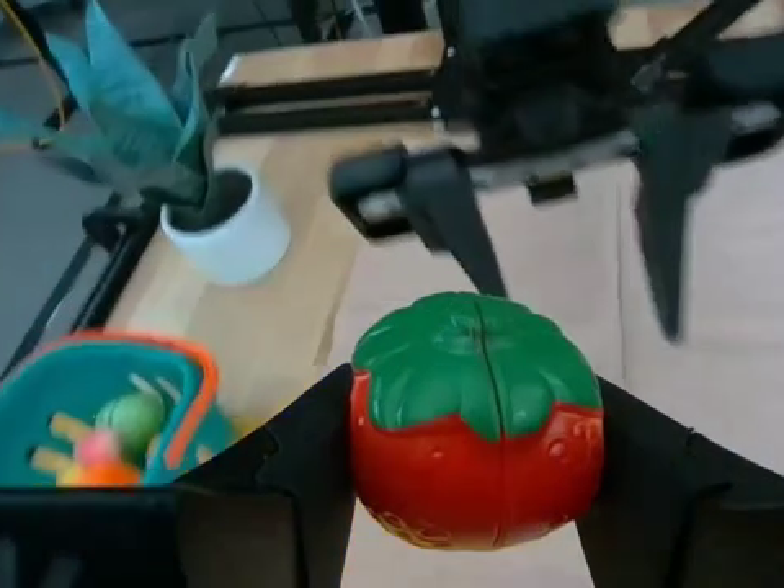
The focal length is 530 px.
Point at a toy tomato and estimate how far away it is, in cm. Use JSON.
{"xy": [479, 417], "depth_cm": 7.5}
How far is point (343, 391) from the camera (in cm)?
9.0
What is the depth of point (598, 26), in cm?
19.7
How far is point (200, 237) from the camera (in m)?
0.46
